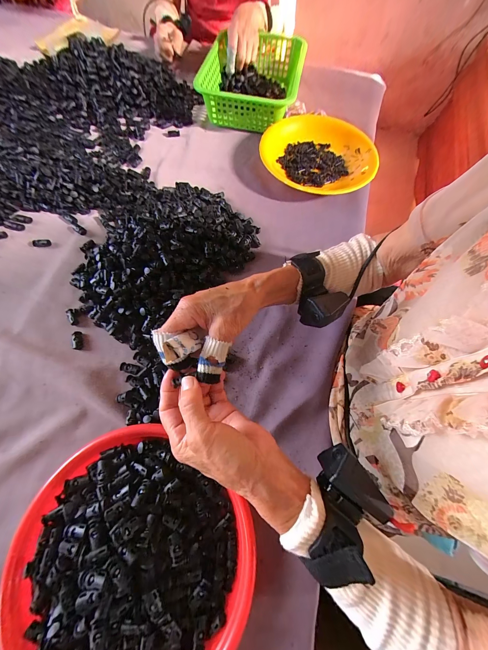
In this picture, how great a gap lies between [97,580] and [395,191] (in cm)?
213.8

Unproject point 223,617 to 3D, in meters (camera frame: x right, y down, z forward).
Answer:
(-0.022, 0.307, 0.246)

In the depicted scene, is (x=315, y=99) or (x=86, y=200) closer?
(x=86, y=200)

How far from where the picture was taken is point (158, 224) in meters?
0.40

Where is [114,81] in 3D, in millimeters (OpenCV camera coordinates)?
(-311, -587, 568)

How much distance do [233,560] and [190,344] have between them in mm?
257

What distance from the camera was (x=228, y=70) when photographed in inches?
23.24

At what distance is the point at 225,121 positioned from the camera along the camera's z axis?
57.6cm

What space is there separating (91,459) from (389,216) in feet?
6.76

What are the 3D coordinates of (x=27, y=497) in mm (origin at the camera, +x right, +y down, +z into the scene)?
(-266, 212, 289)

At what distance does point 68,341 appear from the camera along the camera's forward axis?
1.184 feet

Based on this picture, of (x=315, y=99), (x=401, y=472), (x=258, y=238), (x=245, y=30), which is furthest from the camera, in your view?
(x=315, y=99)

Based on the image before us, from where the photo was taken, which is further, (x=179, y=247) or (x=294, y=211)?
(x=294, y=211)

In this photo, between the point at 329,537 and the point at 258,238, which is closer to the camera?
the point at 329,537

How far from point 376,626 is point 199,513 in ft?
0.60

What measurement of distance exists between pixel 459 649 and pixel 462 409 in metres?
0.17

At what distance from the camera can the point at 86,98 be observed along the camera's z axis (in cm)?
56.4

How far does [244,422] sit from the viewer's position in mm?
228

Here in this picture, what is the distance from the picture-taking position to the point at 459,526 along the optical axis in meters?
0.17

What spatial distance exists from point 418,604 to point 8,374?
1.684ft

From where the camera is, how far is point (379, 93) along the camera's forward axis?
68.6 cm

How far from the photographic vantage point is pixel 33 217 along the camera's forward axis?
1.496 ft

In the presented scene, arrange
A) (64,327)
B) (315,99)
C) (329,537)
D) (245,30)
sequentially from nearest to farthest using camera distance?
(329,537)
(64,327)
(245,30)
(315,99)
